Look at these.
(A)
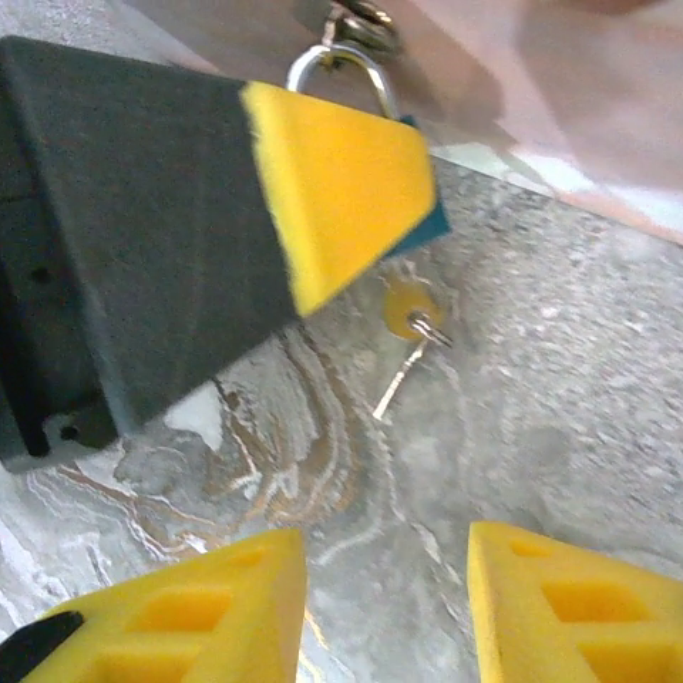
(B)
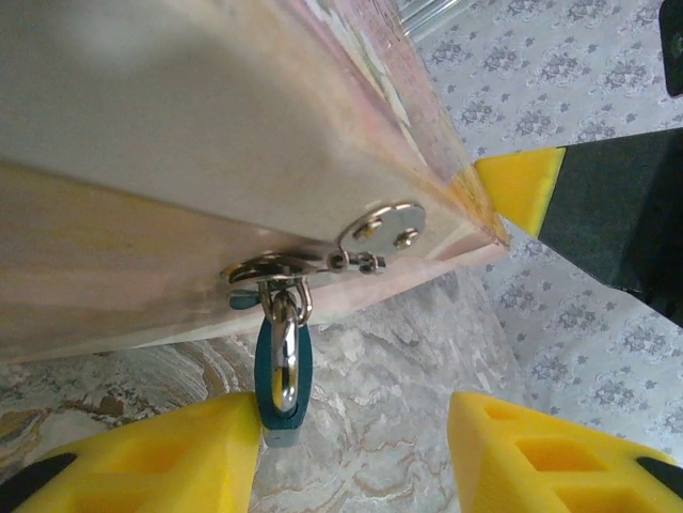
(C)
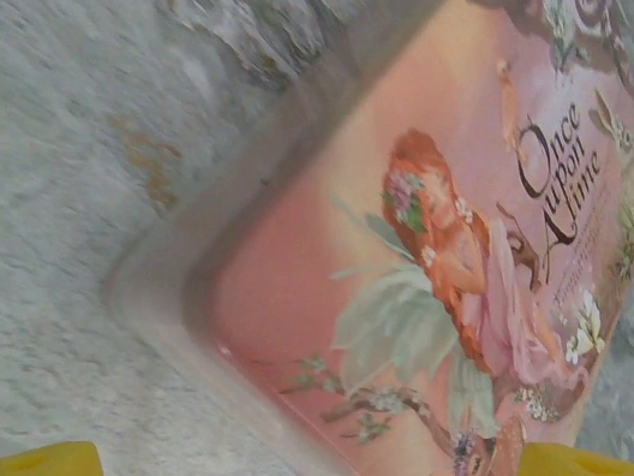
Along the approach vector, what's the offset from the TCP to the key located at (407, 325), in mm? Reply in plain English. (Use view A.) That'd be 65 millimeters.
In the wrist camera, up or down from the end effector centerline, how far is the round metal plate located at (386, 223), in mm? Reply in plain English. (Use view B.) Target offset 45 millimeters up.
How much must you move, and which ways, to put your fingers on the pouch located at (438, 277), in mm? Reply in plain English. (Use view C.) It needs 39 millimeters to the right, 14 millimeters up and 60 millimeters forward.
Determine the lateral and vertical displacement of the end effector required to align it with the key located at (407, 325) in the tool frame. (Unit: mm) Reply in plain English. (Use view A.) I'd say 6 millimeters to the right and 13 millimeters up.
